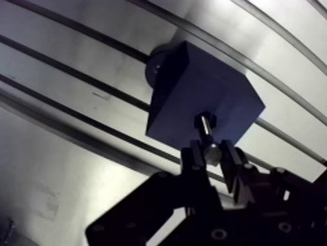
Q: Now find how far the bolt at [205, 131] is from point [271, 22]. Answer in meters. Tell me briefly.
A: The distance from point [271, 22] to the bolt at [205, 131] is 0.142m.
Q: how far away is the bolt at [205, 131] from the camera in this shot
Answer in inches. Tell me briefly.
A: The z-distance from the camera to the bolt at [205, 131] is 7.3in.
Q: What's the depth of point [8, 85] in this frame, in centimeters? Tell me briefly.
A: The depth of point [8, 85] is 26.9cm.
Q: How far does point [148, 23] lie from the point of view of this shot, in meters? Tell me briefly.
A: Looking through the camera, point [148, 23] is about 0.229m away.
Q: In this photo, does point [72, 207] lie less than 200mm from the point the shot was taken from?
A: No
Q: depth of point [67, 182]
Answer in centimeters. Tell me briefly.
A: In camera coordinates, point [67, 182] has a depth of 33.2cm.
